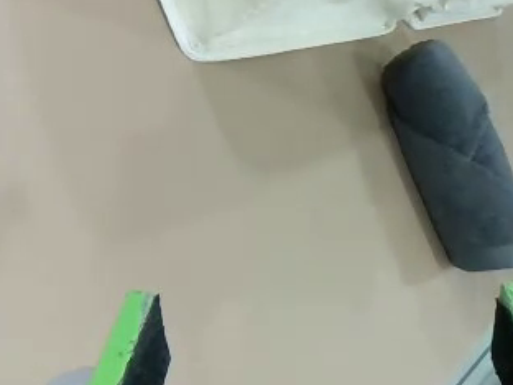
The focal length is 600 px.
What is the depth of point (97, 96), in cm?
36.4
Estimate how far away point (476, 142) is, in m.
0.520
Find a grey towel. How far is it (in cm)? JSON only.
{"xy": [457, 153], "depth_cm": 51.3}
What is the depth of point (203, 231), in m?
0.385
